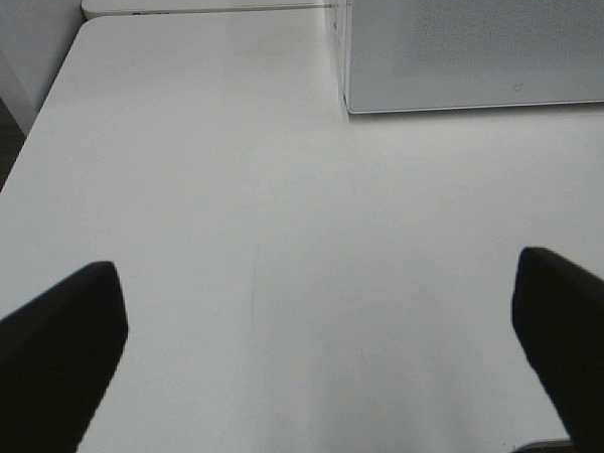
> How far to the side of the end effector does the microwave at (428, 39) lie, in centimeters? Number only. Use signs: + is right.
10.7
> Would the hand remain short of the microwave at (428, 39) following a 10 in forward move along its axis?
yep
